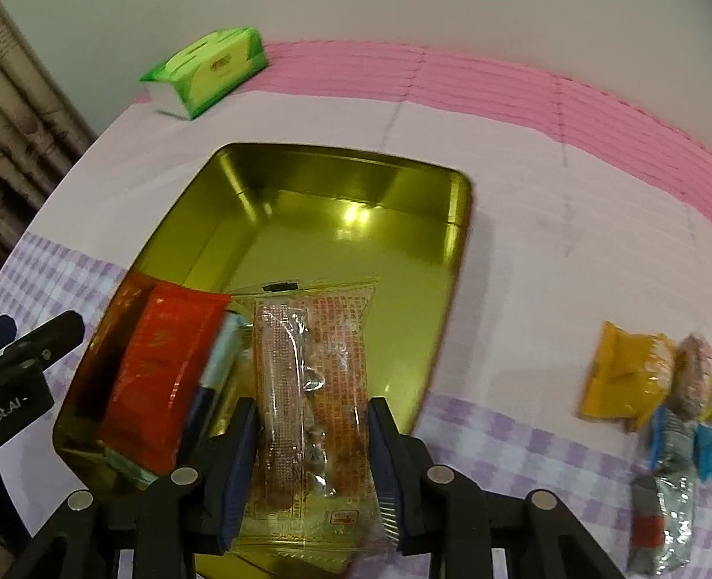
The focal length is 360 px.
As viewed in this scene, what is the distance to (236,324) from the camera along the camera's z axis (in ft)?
0.63

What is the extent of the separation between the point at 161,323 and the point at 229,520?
14.8cm

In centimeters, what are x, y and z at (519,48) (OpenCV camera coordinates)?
(19.5, -27.5, 30.8)

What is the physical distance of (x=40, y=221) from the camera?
313 mm

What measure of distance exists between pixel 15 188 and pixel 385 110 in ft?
3.09

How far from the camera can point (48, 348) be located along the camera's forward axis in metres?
0.11

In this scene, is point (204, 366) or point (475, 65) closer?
point (204, 366)

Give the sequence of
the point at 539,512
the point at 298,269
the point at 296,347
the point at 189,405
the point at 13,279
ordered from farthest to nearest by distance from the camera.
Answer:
the point at 13,279 → the point at 298,269 → the point at 189,405 → the point at 296,347 → the point at 539,512

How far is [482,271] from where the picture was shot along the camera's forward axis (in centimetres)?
20.9

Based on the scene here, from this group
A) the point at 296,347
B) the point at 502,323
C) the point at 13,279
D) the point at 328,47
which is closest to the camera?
the point at 296,347

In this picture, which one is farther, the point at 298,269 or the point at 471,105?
the point at 471,105

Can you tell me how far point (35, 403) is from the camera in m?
0.08

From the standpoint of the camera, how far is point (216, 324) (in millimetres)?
183

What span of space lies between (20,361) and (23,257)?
0.34 metres

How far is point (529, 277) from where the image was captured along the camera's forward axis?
203 millimetres

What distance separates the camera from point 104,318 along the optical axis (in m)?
0.17

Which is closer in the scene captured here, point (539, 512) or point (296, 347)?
point (539, 512)

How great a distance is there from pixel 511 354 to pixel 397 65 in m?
0.33

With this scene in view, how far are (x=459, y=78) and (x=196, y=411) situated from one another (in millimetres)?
379

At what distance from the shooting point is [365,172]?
215 millimetres

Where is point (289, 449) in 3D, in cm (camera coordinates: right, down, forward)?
(-1.9, 4.9, 10.0)

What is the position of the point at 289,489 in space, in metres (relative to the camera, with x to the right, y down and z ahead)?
(-0.019, 0.061, 0.096)

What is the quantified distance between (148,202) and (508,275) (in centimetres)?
29.9
